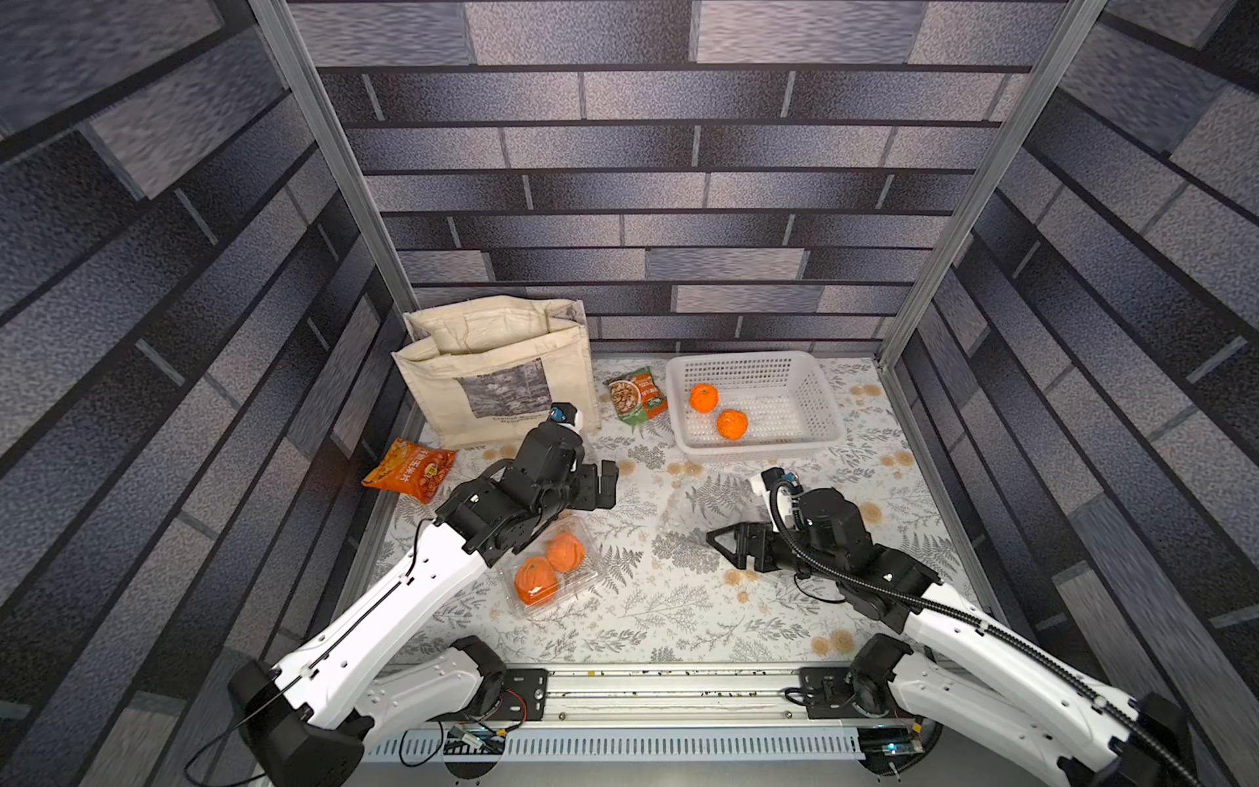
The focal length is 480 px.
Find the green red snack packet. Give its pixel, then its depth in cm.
(637, 399), 113.6 cm
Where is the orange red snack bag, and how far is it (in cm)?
(414, 470), 97.0 cm
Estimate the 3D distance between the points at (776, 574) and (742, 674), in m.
0.179
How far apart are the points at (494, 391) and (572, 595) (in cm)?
41.4
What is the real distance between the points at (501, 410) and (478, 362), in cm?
16.9
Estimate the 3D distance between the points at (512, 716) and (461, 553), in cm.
43.1
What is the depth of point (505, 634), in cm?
81.9
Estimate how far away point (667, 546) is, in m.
0.916
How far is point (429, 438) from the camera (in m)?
1.073
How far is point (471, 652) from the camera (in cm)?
66.3
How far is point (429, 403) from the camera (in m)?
0.967
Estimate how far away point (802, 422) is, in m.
1.095
